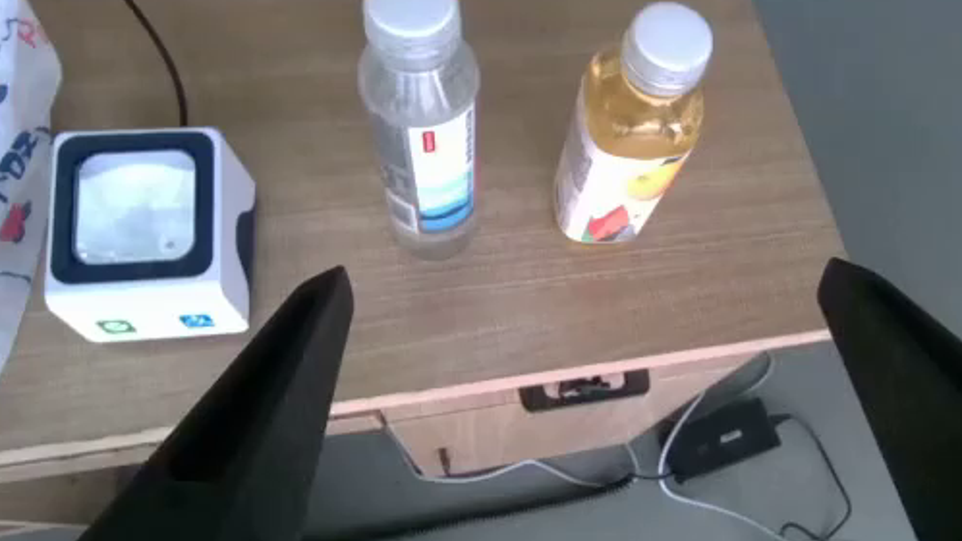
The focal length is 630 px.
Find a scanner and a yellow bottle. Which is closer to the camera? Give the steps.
Scanner: pixel (136, 232), depth ~ 35.8 cm
Yellow bottle: pixel (630, 128), depth ~ 31.1 cm
Comparison: 31.1 < 35.8
Closer to the camera: yellow bottle
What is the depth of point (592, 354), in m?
0.42
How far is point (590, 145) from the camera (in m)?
0.33
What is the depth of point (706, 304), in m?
0.45
